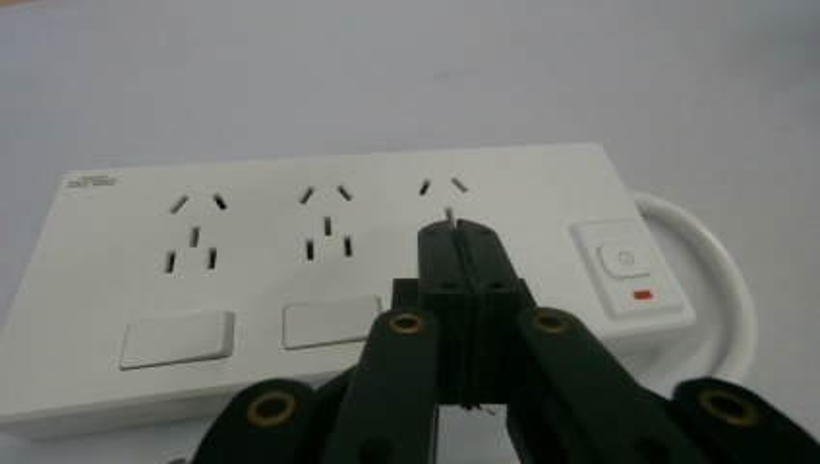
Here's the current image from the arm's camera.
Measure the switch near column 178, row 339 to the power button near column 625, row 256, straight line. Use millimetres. They're about 147 millimetres apart.
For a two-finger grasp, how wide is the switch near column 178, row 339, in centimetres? 1.3 centimetres wide.
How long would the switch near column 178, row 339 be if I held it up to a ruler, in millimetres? 30 millimetres, roughly.
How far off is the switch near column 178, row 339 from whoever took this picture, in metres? About 0.119 metres.
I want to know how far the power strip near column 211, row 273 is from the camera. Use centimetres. It's roughly 13.3 centimetres from the lens.
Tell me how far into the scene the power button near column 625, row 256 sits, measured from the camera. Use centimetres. Depth: 14.9 centimetres.
